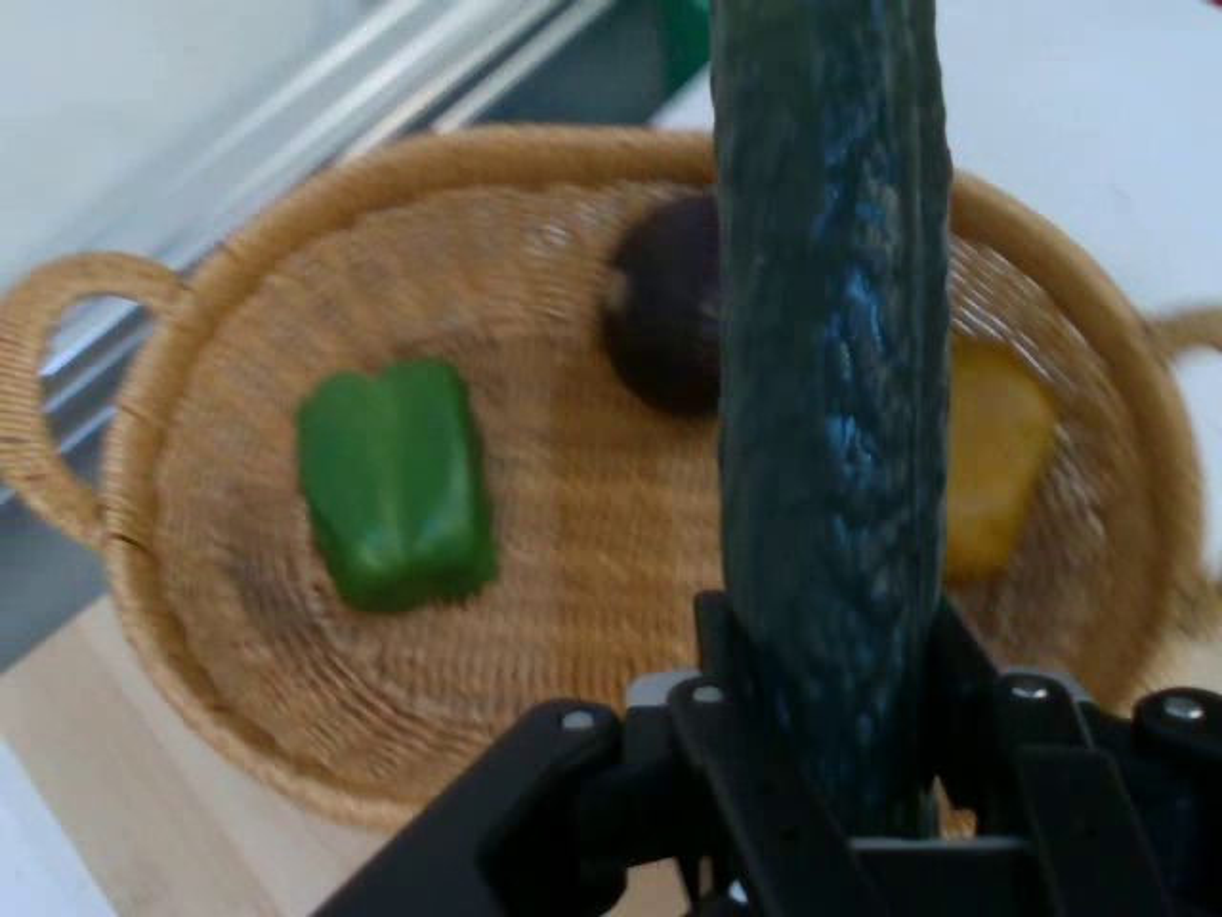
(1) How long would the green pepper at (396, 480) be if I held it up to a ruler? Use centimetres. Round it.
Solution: 8 centimetres
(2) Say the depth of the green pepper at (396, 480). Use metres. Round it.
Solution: 0.39 metres
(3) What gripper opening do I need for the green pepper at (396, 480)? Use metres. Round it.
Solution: 0.06 metres
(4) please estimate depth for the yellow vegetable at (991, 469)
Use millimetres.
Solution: 387 millimetres
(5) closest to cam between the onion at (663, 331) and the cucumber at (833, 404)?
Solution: the cucumber
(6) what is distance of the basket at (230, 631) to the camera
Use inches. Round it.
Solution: 16 inches
